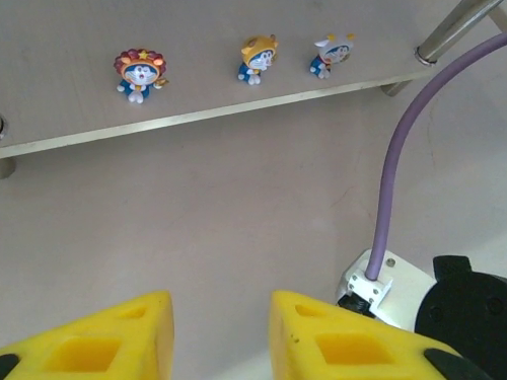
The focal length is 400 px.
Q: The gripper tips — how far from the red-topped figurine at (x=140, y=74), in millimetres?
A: 236 millimetres
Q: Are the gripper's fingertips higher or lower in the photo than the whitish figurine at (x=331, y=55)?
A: lower
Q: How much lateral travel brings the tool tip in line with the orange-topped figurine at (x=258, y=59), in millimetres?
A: right: 34 millimetres
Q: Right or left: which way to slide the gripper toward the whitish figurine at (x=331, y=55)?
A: right
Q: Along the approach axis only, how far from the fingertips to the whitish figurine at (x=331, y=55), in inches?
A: 12.3 inches
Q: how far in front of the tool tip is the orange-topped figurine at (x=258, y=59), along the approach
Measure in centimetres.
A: 27.7 centimetres
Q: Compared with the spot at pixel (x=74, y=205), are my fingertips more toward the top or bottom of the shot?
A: bottom
